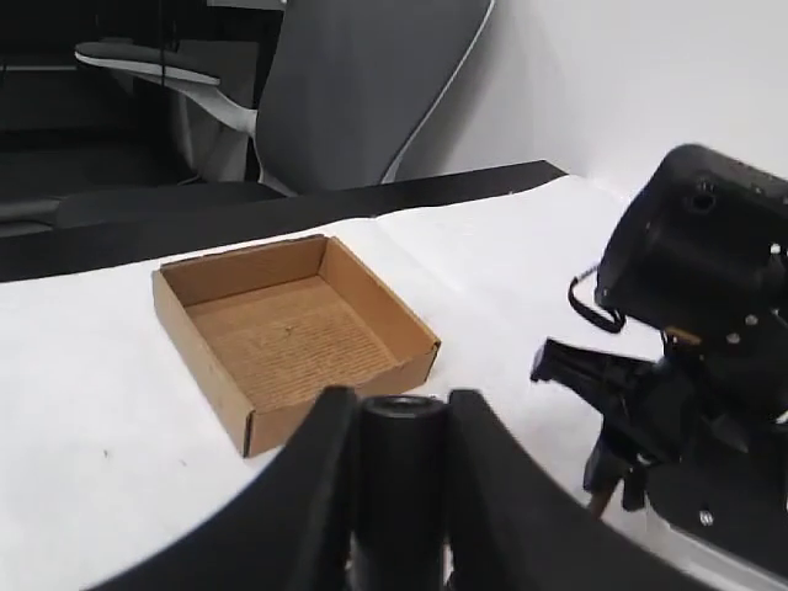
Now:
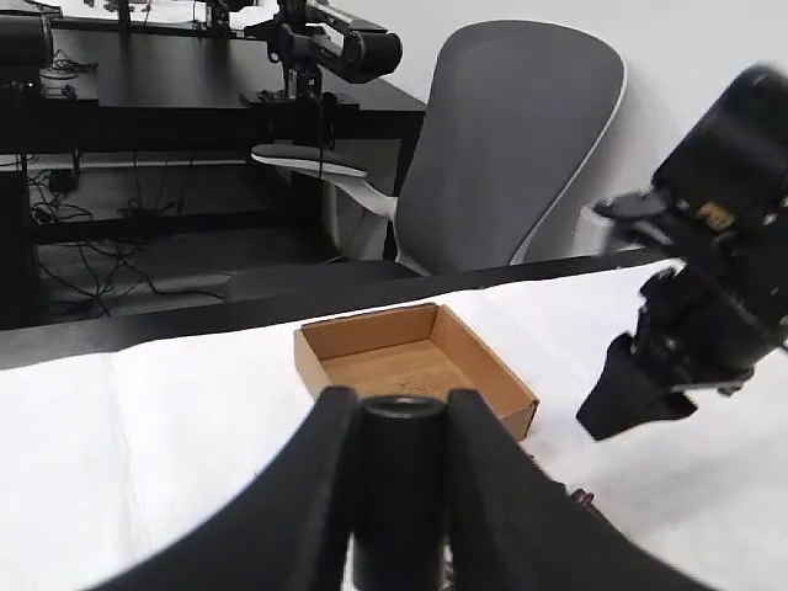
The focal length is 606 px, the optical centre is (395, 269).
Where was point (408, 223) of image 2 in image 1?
[270, 139]
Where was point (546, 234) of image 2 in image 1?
[417, 151]
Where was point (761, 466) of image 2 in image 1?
hidden
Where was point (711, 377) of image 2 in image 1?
moved
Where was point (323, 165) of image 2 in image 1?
[166, 70]
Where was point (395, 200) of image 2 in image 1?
[255, 113]
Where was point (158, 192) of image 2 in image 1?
out of view
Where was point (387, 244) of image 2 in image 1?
[248, 163]
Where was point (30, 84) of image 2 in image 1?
out of view
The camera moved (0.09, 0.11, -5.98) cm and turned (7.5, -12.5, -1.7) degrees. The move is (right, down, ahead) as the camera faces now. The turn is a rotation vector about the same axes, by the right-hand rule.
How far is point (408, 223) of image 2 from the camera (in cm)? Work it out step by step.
Match in image 1: (270, 139)
Lens distortion: small
Without the rotation = (270, 139) rotated by (-7.5, 12.5, 1.7) degrees = (408, 221)
Disparity in y = 221 − 223 = -2 px, too small to triangulate
Depth by eye ≈ 131.9 cm
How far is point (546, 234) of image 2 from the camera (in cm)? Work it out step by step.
Match in image 1: (417, 151)
Lens distortion: small
Without the rotation = (417, 151) rotated by (-7.5, 12.5, 1.7) degrees = (554, 232)
Disparity in x = 554 − 546 = 8 px, too small to triangulate
Depth by eye ≈ 116.5 cm
